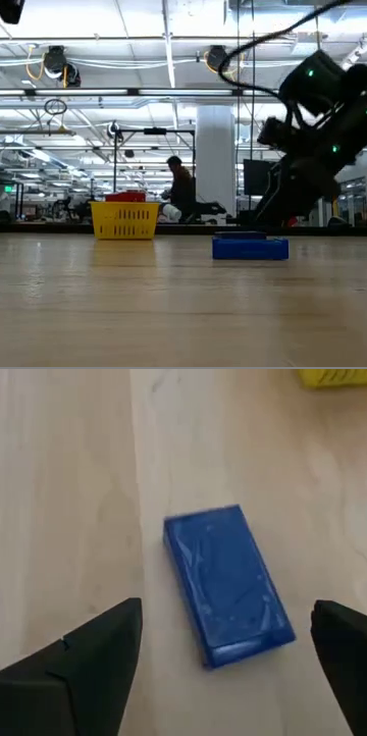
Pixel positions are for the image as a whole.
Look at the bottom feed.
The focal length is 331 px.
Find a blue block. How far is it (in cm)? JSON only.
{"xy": [227, 583], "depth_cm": 12.9}
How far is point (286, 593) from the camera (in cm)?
14.8
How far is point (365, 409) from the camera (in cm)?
21.3
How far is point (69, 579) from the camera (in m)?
0.14
